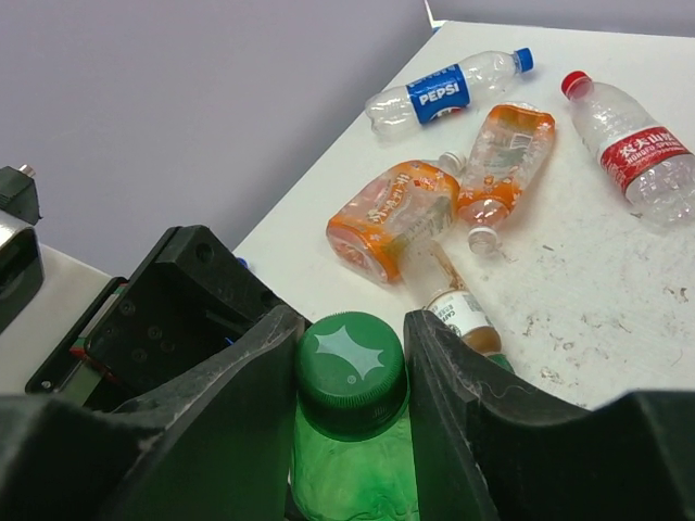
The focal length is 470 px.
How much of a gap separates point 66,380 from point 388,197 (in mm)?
441

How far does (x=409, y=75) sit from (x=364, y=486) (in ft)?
2.420

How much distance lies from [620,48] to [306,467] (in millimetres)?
684

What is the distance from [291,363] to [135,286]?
0.084 meters

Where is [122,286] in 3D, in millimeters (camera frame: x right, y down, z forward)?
(-86, 10, 182)

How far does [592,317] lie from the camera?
0.426 m

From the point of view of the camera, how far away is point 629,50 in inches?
23.48

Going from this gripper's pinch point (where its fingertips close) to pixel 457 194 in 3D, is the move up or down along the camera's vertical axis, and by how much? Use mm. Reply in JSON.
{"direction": "up", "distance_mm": 93}

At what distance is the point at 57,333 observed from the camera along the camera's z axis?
16.4 centimetres

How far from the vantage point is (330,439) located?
0.440 ft

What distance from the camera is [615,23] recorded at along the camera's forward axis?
0.628m

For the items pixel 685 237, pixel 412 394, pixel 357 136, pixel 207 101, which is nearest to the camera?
pixel 412 394

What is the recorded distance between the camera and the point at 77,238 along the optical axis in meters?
0.588

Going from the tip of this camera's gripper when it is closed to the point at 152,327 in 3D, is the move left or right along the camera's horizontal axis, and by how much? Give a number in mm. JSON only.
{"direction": "left", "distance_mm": 75}

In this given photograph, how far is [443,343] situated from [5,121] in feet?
1.857

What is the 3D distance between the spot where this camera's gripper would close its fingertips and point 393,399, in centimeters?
3.3

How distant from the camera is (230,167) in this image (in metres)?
0.696

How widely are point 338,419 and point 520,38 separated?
0.741 meters

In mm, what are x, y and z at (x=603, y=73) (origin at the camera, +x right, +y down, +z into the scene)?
(331, -242, 594)

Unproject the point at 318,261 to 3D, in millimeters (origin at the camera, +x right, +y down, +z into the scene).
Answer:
(-37, 1, 618)

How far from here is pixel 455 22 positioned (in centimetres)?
80.4

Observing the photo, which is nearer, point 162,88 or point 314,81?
point 162,88

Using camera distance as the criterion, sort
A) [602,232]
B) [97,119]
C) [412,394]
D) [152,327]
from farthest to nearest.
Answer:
[97,119], [602,232], [152,327], [412,394]

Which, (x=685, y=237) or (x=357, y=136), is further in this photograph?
(x=357, y=136)

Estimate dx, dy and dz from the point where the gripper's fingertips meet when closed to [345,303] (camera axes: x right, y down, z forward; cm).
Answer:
(-0.3, 3.3, 40.9)

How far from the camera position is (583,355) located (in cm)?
41.0
